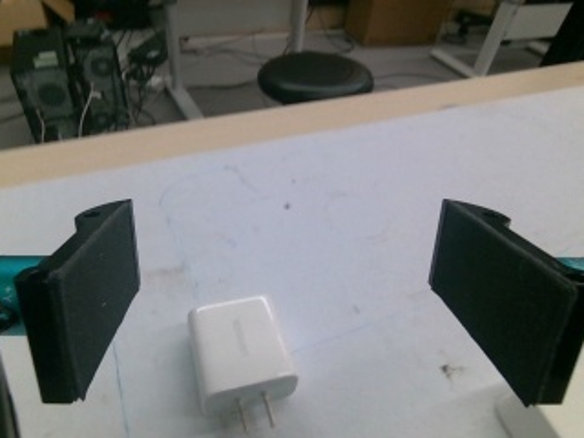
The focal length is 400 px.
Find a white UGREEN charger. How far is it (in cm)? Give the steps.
Position in the image: (245, 371)
Opposite edges: (235, 301), (251, 404)
Size in pixels = sqrt((251 - 235)^2 + (404 - 301)^2) = 104 px
True size: about 5.1 cm
Distance = focal length * true size / size in pixels = 400 * 5.1 / 104 = 19.6 cm
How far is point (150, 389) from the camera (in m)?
0.205
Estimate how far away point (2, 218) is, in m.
0.291
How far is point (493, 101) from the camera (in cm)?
46.7
